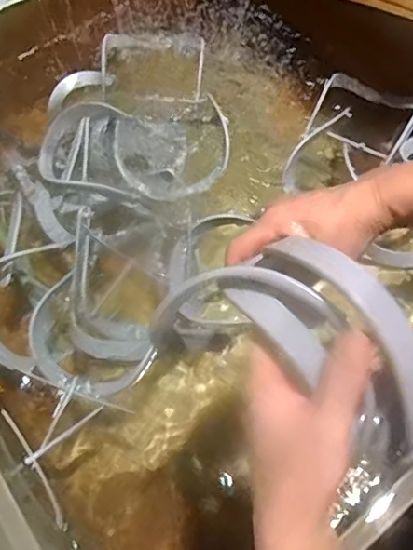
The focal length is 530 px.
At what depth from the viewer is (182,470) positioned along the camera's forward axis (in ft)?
2.370

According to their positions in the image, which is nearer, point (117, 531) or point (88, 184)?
point (117, 531)

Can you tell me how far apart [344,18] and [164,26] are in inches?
12.45

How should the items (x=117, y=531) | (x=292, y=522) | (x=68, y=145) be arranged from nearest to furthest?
(x=292, y=522) → (x=117, y=531) → (x=68, y=145)

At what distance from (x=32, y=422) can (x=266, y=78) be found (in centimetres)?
64.7

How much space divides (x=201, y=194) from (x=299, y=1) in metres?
0.393

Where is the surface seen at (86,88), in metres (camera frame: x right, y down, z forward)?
(-0.197, -0.306, 0.861)

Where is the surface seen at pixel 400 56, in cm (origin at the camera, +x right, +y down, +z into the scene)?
(30.6, -34.6, 81.4)

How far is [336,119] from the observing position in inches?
32.24

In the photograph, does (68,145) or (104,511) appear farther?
(68,145)

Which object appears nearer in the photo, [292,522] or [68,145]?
[292,522]

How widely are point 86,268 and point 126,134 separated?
24.0 cm

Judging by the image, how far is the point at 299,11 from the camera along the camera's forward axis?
88.0 centimetres

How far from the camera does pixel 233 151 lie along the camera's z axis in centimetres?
79.5

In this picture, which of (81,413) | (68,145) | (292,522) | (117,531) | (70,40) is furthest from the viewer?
(70,40)

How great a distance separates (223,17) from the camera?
92.0 centimetres

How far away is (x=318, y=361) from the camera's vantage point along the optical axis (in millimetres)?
303

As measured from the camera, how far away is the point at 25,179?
2.625 ft

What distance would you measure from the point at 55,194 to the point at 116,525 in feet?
1.513

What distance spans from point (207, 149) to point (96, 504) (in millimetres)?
520

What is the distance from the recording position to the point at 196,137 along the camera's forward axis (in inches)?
31.97

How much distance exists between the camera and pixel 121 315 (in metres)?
0.774

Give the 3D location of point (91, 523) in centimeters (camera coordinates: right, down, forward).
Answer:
(-14.3, 31.0, 66.6)
